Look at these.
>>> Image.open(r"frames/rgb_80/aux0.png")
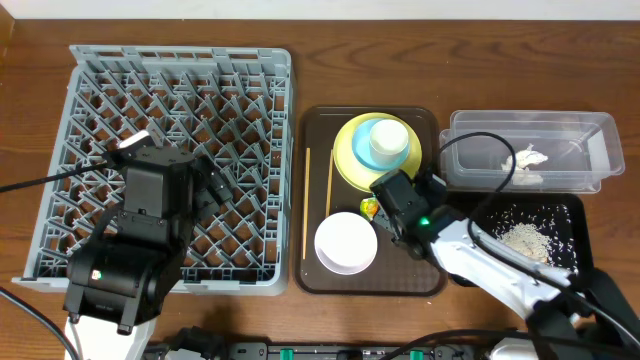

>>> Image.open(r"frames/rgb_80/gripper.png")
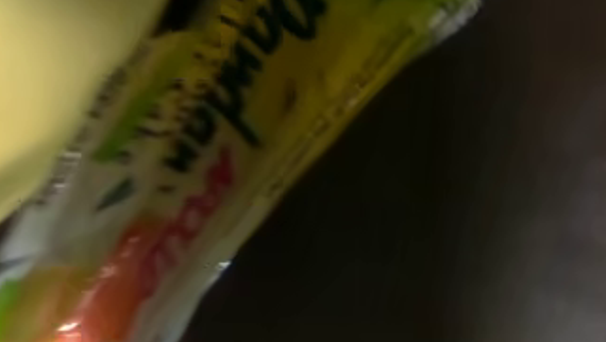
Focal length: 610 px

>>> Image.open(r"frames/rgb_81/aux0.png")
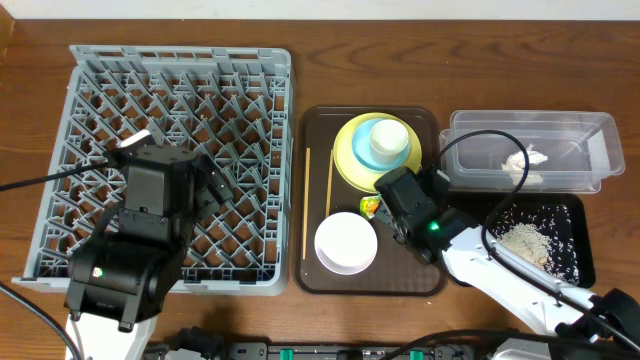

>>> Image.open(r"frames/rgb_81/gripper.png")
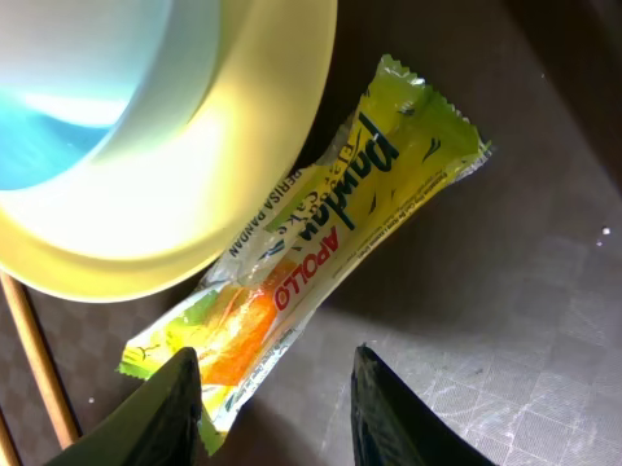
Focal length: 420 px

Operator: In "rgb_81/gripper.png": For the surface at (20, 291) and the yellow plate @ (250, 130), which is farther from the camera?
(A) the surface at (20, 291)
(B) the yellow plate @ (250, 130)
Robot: (A) the surface at (20, 291)
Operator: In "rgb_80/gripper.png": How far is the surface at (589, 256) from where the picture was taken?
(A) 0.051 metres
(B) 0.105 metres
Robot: (B) 0.105 metres
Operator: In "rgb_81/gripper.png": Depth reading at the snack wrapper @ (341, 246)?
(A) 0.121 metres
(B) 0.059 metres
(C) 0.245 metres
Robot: (A) 0.121 metres
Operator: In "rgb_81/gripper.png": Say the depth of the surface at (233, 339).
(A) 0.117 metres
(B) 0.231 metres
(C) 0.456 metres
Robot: (A) 0.117 metres
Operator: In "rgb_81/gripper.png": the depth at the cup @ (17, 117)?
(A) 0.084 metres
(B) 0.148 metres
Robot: (B) 0.148 metres
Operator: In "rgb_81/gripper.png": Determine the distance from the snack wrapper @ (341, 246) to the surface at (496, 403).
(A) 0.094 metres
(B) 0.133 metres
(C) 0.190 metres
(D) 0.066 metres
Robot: (D) 0.066 metres
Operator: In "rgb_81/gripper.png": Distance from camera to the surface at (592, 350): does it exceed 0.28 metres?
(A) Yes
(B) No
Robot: (B) No
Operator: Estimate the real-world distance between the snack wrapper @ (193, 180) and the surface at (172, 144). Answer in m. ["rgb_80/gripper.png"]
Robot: 0.007 metres.
